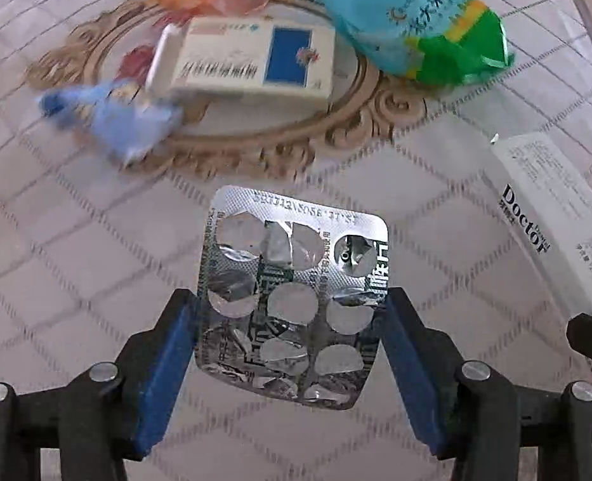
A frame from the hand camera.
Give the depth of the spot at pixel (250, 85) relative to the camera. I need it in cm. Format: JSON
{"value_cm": 29.3}

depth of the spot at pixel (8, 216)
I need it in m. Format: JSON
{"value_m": 0.285}

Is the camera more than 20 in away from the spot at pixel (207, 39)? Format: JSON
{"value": false}

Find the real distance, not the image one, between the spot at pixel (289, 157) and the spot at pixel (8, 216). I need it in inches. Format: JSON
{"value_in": 10.3}

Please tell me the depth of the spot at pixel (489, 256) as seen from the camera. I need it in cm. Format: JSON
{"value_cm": 27.7}

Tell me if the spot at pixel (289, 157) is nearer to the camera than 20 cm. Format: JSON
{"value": false}

